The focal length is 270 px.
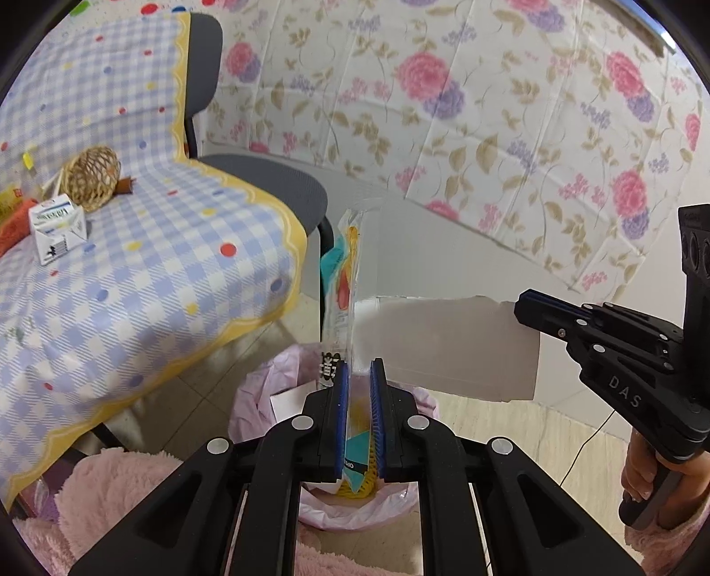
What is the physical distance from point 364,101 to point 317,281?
521 mm

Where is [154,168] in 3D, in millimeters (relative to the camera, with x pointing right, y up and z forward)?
(-366, 240, 350)

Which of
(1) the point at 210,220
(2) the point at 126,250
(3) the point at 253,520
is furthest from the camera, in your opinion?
(1) the point at 210,220

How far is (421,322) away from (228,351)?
0.598 meters

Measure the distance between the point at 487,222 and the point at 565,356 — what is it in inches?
18.06

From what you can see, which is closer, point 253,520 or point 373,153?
point 253,520

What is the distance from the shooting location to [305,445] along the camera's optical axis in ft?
0.225

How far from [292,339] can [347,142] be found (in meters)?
0.525

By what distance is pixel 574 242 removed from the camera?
17.44 inches

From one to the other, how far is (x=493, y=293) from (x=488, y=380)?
1.615ft

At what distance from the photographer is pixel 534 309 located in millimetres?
142

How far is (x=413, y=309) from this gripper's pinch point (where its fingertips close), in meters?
0.103

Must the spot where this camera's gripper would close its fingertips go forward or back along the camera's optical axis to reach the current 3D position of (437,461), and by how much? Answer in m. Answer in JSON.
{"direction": "back", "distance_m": 0.073}

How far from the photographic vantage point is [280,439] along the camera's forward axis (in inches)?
2.57

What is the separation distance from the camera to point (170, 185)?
29.5 cm

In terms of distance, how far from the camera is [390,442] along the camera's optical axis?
0.228 ft

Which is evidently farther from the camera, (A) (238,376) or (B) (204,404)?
(A) (238,376)

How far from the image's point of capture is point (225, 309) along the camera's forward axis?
0.225 meters

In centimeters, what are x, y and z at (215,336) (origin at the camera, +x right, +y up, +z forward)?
(-13.2, -3.3, 23.1)

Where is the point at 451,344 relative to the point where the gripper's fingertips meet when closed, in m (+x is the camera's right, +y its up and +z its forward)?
(0.071, 0.002, 0.063)

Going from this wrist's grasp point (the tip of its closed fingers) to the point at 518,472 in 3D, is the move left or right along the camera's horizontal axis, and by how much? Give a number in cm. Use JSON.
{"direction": "right", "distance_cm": 4.0}

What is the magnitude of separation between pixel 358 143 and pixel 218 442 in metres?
0.599

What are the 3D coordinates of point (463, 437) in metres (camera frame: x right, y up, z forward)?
(0.283, -0.360, 0.622)

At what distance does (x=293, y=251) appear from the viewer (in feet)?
0.895

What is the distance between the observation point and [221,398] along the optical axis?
55.8 cm

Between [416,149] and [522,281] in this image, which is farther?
[522,281]

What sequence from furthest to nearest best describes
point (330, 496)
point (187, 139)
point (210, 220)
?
1. point (187, 139)
2. point (330, 496)
3. point (210, 220)
